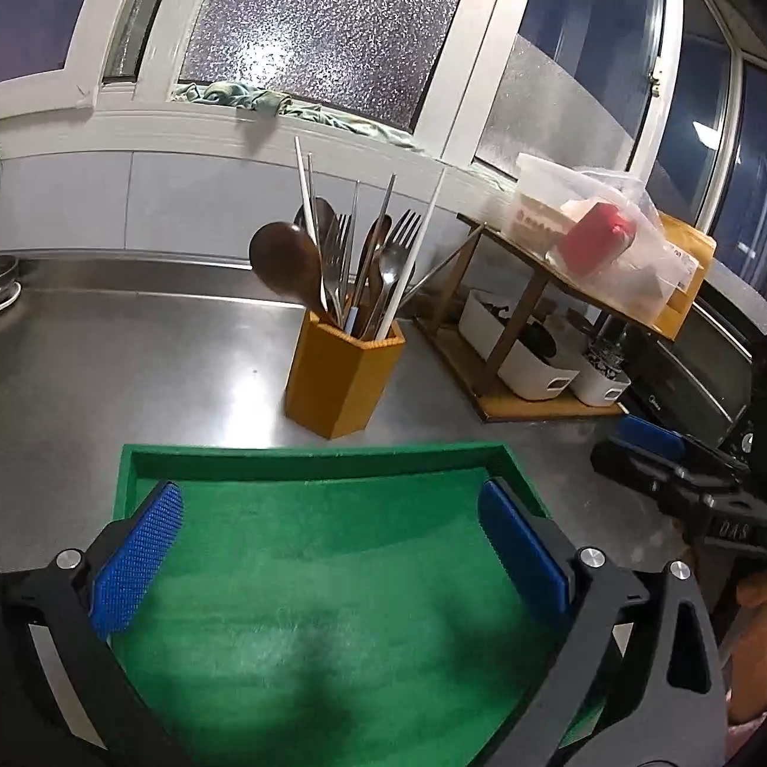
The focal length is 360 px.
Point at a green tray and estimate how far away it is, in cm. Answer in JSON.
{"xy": [330, 608], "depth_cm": 19.2}
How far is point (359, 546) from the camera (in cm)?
23.3
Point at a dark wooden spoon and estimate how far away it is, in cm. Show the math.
Position in the image: (284, 256)
Opposite edges: (263, 283), (321, 270)
Apparent size = √((321 - 263)² + (283 - 270)²) = 59 px
Physical size ≈ 3.9 cm
Distance from the camera = focal length · physical size / apparent size = 360 · 3.9 / 59 = 23.8 cm
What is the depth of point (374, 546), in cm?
23.7
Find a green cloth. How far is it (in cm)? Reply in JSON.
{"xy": [225, 94], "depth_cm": 31.7}
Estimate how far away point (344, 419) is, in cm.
31.5
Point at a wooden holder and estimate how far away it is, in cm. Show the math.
Position in the image: (337, 382)
Opposite edges: (292, 363), (384, 386)
Apparent size = √((384 - 292)² + (386 - 363)²) = 95 px
Physical size ≈ 8.2 cm
Distance from the camera = focal length · physical size / apparent size = 360 · 8.2 / 95 = 31.1 cm
